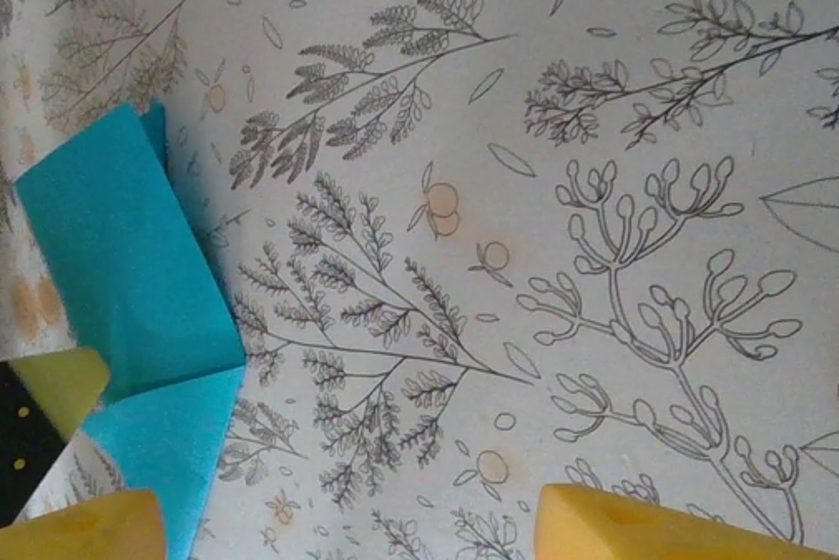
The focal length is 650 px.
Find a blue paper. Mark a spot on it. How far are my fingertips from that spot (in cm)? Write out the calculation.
Where the fingertips would meet: pixel (350, 519), depth ≈ 9.3 cm
Blue paper: pixel (128, 268), depth ≈ 25.4 cm
Ahead = object depth − fingertip depth = 25.4 − 9.3 = 16.1 cm
Right of the fingertips ≈ -8.5 cm
Down from the fingertips ≈ -3.7 cm
Straight-line distance = √(ahead² + right² + down²) = √(16.1² + (-8.5)² + (-3.7)²) = 18.6 cm
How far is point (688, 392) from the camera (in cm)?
13.1
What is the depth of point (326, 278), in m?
0.200
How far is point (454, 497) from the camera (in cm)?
17.7
